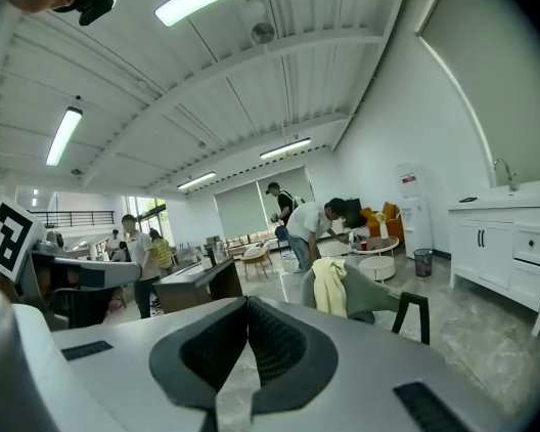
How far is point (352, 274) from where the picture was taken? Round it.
62 centimetres
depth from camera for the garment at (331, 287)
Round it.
59 centimetres
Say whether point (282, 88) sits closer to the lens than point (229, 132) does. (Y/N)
Y
